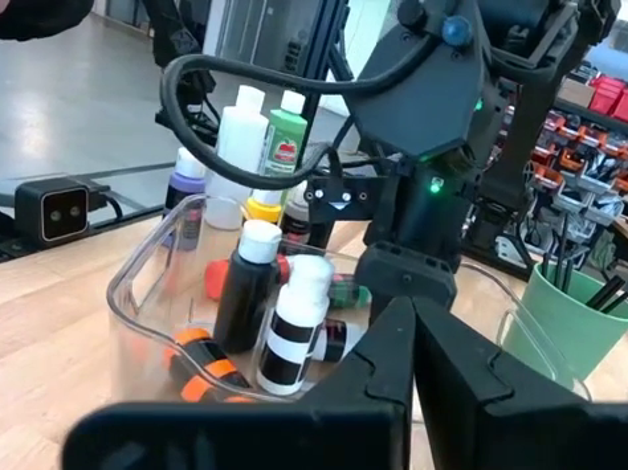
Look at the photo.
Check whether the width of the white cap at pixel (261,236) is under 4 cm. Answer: Yes.
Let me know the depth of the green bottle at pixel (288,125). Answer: About 54.4 cm.
